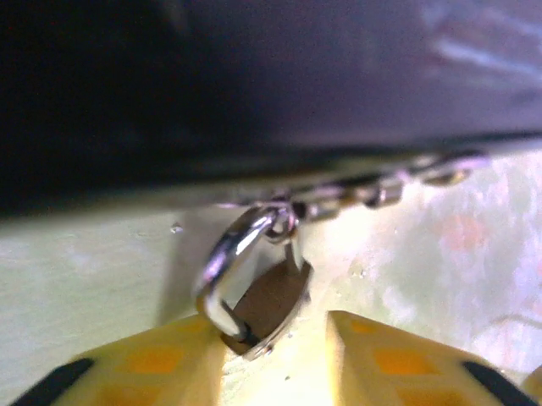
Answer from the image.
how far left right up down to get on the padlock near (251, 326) 0.7 cm to the left, 0.8 cm down.
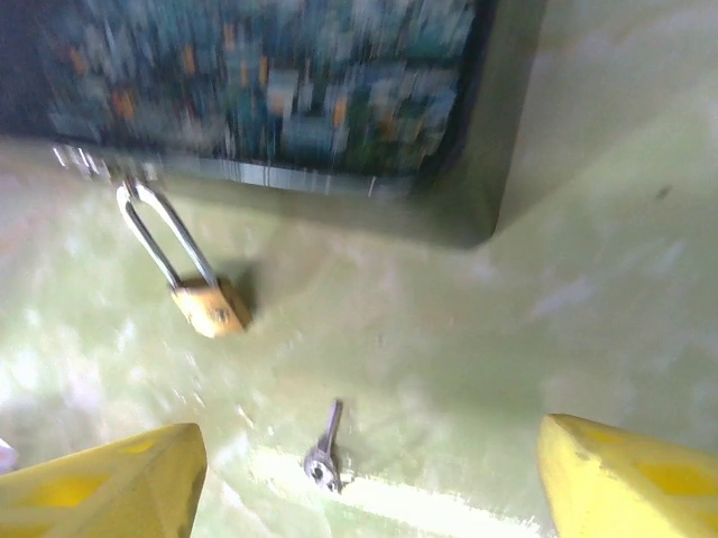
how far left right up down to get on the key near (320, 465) 1.9 cm to the left, 7.5 cm down.
